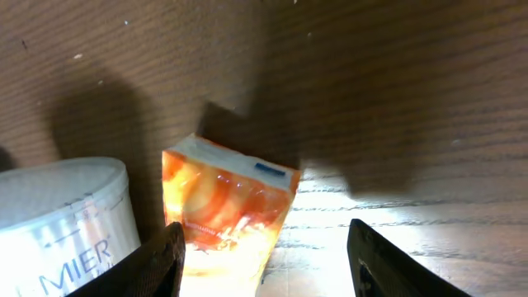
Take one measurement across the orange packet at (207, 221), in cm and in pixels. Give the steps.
Physical size ~ 4.4 cm
Edges: (164, 207), (274, 245)
Apparent size = sqrt((274 - 164)**2 + (245 - 207)**2) = 116 px
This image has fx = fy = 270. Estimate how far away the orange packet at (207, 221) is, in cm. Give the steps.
Depth = focal length * physical size / apparent size = 270 * 4.4 / 116 = 10.2 cm
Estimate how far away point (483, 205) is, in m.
0.096
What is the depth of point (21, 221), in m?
0.087
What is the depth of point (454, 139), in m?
0.093
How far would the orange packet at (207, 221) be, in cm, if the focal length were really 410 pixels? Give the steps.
Depth = focal length * physical size / apparent size = 410 * 4.4 / 116 = 15.6 cm
